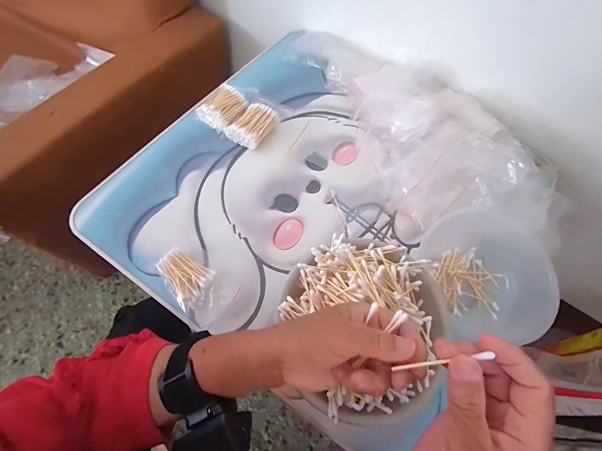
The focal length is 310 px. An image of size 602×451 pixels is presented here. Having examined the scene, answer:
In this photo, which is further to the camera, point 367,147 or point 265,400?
point 265,400

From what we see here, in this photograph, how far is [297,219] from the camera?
0.453 meters

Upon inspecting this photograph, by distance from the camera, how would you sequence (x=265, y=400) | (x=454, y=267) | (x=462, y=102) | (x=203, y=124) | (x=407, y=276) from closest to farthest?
(x=407, y=276)
(x=454, y=267)
(x=203, y=124)
(x=462, y=102)
(x=265, y=400)

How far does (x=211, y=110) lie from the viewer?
0.498m

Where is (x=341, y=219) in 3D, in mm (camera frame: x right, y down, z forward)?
(60, -9, 455)

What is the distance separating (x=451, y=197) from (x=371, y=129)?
0.558 ft

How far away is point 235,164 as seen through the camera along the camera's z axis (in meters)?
0.489

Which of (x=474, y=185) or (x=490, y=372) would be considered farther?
(x=474, y=185)

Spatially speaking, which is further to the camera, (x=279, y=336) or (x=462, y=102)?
(x=462, y=102)

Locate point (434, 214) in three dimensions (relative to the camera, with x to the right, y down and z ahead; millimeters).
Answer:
(197, -16, 452)

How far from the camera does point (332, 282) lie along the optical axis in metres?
0.340

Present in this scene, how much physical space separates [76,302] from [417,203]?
0.933 m

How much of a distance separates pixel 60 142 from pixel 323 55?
1.656 ft

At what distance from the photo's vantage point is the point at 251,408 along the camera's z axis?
78.2 centimetres

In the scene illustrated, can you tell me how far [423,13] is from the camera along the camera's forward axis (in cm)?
78.8

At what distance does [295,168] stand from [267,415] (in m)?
0.658

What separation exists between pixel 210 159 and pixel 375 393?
0.400 m

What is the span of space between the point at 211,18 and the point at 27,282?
87.5cm

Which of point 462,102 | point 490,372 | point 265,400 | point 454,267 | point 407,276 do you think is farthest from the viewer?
point 265,400

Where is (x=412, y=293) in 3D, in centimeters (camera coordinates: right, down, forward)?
(13.0, 7.9, 35.8)

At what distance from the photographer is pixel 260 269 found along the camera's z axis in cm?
41.7

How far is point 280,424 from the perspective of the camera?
30.84 inches

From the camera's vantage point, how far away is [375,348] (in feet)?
0.732
